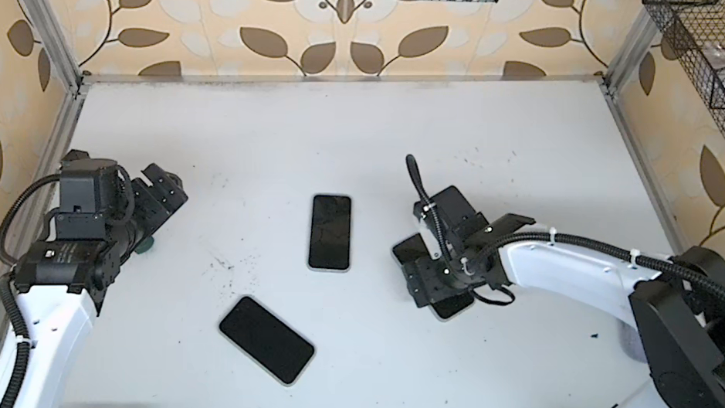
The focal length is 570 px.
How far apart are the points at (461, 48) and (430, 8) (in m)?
0.130
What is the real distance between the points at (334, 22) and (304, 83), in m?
0.165
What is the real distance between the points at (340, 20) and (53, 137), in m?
0.649
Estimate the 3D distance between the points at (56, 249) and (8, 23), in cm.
66.3
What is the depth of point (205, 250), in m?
0.977
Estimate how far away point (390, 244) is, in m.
0.972
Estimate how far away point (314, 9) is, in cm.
112.8
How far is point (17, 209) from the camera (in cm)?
71.3
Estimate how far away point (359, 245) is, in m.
0.978
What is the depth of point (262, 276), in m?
0.947
